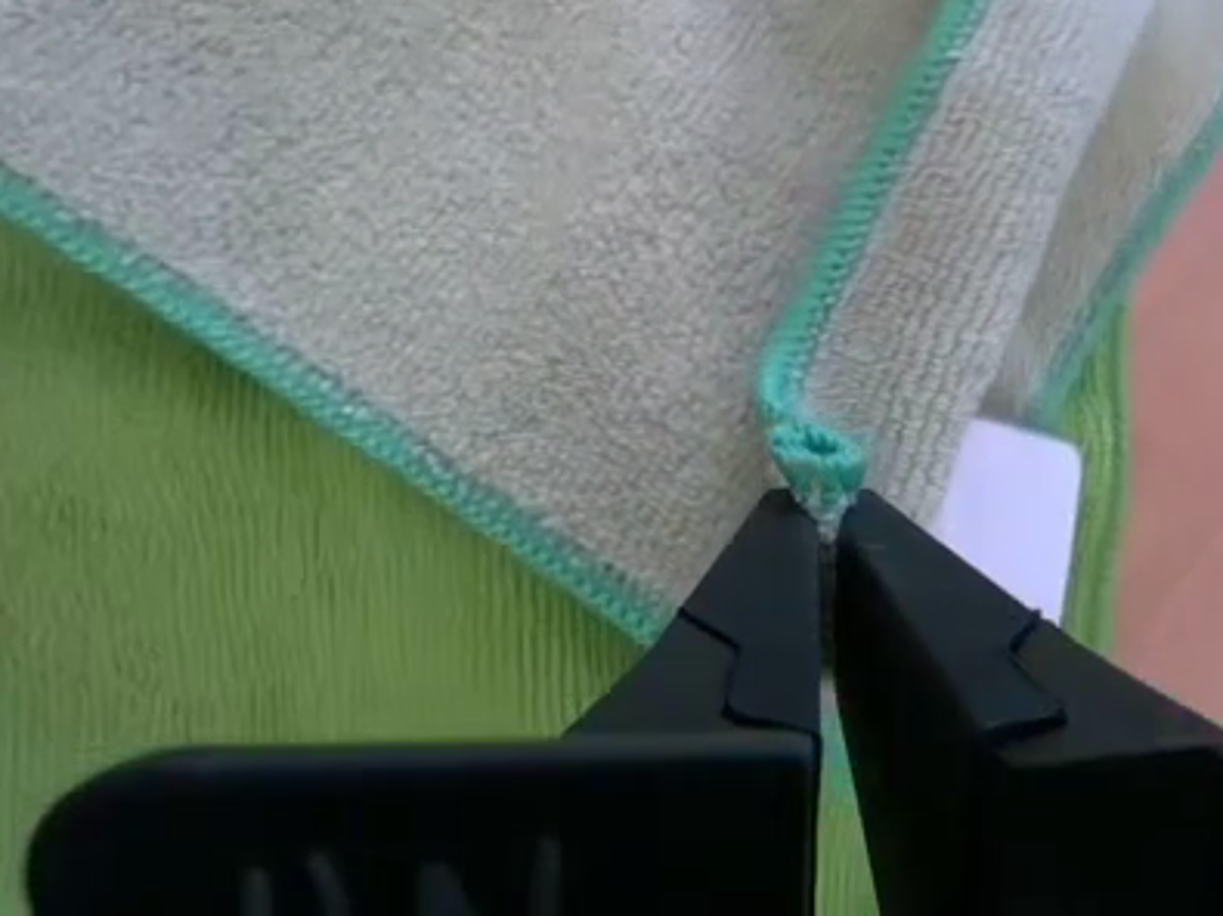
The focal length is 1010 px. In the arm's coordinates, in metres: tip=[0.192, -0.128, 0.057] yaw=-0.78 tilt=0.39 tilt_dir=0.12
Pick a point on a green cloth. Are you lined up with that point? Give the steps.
Green cloth: at (72, 564)
Where the gripper would land: (701, 473)
Error right in the image ≈ -0.096 m
Error up in the image ≈ -0.012 m
Image right, in the arm's axes = (cos(yaw), sin(yaw)) = (cos(-0.78), sin(-0.78)) = (0.711, -0.703)
Image up, in the arm's axes = (-sin(yaw), cos(yaw)) = (0.703, 0.711)
Move = error right × image right + error up × image up = -0.096 × (0.711, -0.703) + (-0.012) × (0.703, 0.711) = (-0.077, 0.059) m
Target = tip + move = (0.192, -0.128) + (-0.077, 0.059) = (0.115, -0.069) m
Length of the move = √((-0.077)² + 0.059²) = 0.097 m
Lined up (within 0.02 m)? 0.097 ≥ 0.02, so no
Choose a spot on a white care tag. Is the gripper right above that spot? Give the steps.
White care tag: at (1007, 512)
Where the gripper would land: (701, 473)
Error right in the image ≈ 0.052 m
Error up in the image ≈ -0.009 m
Image right, in the arm's axes = (cos(yaw), sin(yaw)) = (cos(-0.78), sin(-0.78)) = (0.711, -0.703)
Image up, in the arm's axes = (-sin(yaw), cos(yaw)) = (0.703, 0.711)
Move = error right × image right + error up × image up = 0.052 × (0.711, -0.703) + (-0.009) × (0.703, 0.711) = (0.031, -0.043) m
Target = tip + move = (0.192, -0.128) + (0.031, -0.043) = (0.223, -0.171) m
Length of the move = √(0.031² + (-0.043)²) = 0.053 m
Lined up (within 0.02 m)? 0.053 ≥ 0.02, so no
